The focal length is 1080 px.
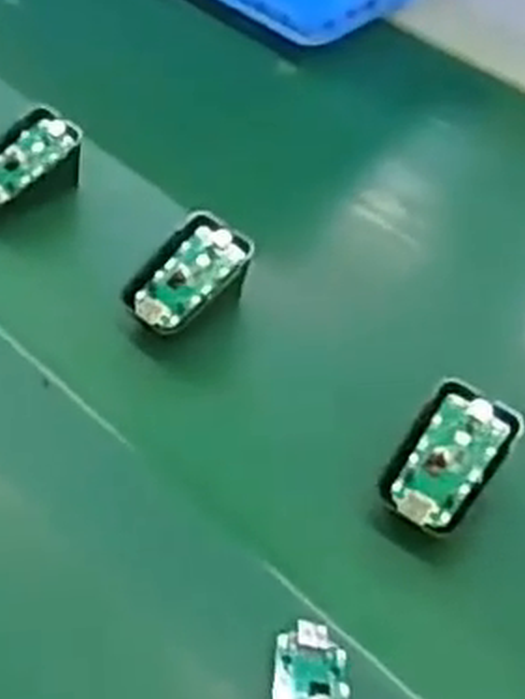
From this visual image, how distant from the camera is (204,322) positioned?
1.890 feet

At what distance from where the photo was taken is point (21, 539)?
534 millimetres

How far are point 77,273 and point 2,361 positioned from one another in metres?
0.078

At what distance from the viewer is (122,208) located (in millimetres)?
643

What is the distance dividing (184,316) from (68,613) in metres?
0.154

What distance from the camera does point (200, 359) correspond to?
0.579 m

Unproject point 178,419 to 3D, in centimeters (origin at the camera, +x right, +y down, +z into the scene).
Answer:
(-4.5, 3.6, 57.9)

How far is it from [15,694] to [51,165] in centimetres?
28.4

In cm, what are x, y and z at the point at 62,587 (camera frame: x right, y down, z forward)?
(-9.6, 11.3, 52.9)

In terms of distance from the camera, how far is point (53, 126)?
2.054ft

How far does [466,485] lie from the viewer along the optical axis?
0.497 m

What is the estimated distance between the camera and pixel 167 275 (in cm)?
57.0

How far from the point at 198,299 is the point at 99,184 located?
0.134 meters

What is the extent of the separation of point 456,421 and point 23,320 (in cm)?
24.1

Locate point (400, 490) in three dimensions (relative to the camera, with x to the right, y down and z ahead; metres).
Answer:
(0.062, 0.063, 0.498)

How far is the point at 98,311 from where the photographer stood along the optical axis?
59.8 centimetres

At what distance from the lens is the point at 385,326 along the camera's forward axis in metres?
1.022
